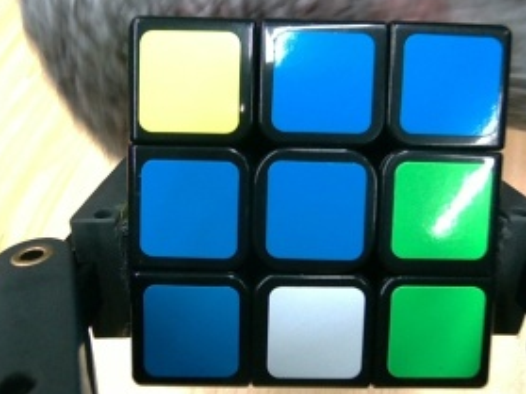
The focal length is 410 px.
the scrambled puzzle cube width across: 6 cm
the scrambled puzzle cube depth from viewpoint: 7 cm
